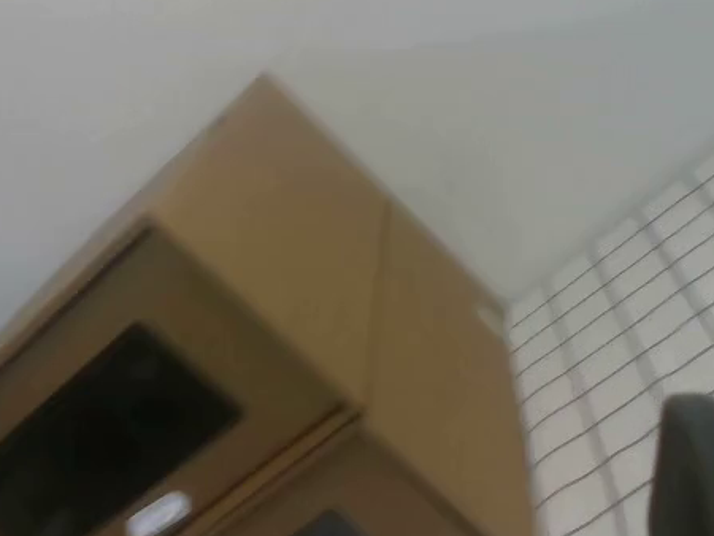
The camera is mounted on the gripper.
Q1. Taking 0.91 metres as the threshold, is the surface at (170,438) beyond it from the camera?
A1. no

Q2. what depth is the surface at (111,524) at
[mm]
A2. roughly 500 millimetres

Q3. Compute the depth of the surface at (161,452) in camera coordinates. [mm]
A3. roughly 471 millimetres

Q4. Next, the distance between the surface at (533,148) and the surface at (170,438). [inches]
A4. roughly 16.1 inches

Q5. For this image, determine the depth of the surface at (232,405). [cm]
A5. roughly 45.2 centimetres

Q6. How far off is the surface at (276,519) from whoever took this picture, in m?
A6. roughly 0.485 metres

